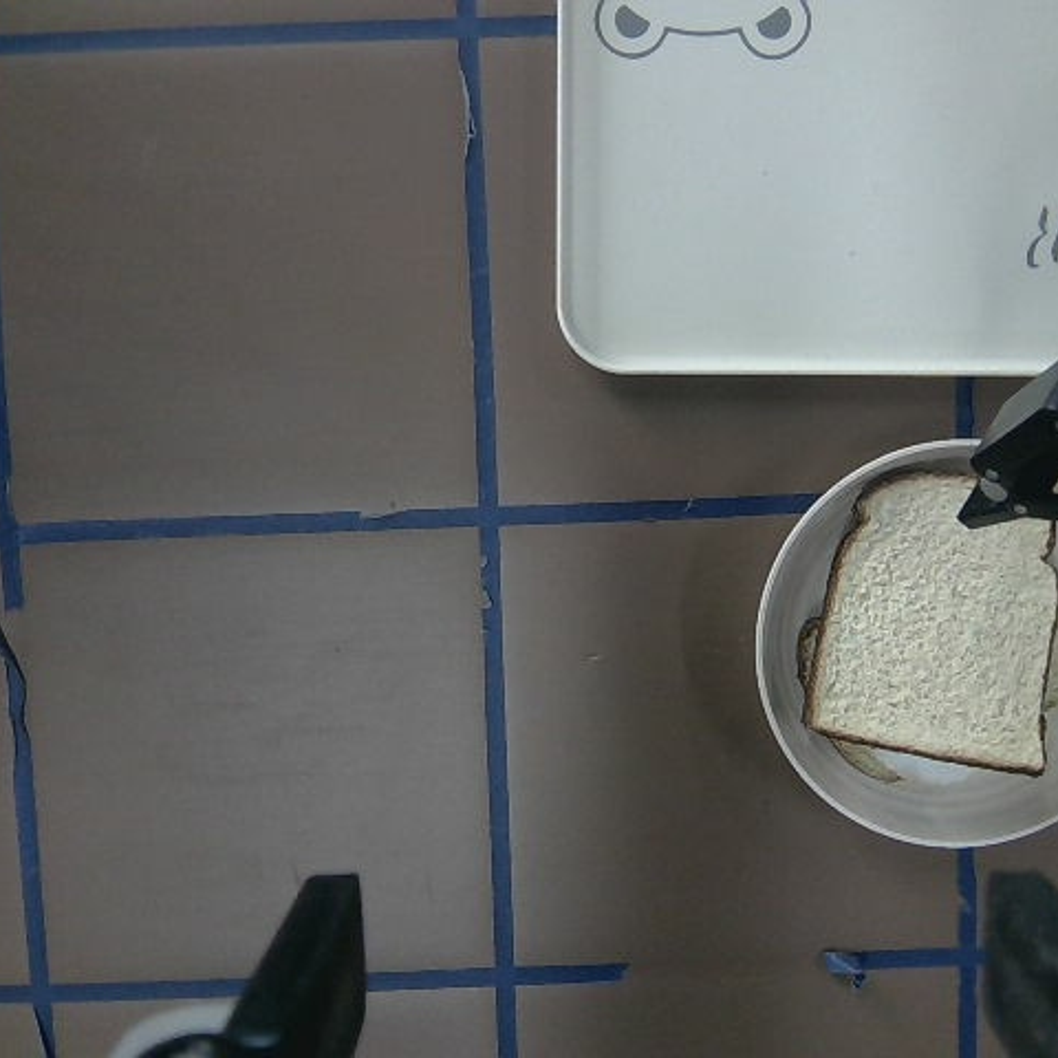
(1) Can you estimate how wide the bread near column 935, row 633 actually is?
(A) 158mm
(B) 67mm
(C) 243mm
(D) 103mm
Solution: (D)
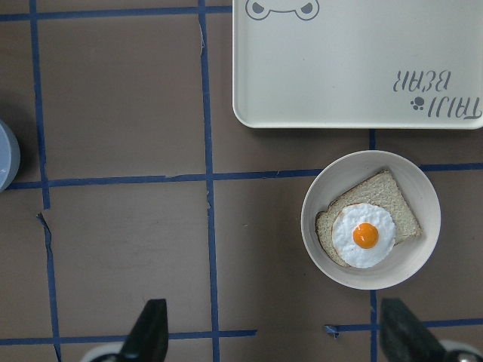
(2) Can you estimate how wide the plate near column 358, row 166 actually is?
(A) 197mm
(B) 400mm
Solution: (A)
